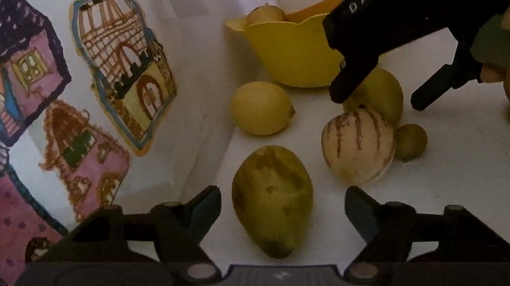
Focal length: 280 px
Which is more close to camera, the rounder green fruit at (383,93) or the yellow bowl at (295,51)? the rounder green fruit
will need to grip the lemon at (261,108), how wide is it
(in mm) The lemon at (261,108): about 58 mm.
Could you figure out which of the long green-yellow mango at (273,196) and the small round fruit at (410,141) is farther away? Looks like the small round fruit.
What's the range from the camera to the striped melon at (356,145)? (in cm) Around 16.6 cm.
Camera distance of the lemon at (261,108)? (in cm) The camera is 25.2 cm from the lemon at (261,108).
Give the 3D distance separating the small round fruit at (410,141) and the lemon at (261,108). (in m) Straight line: 0.133 m.
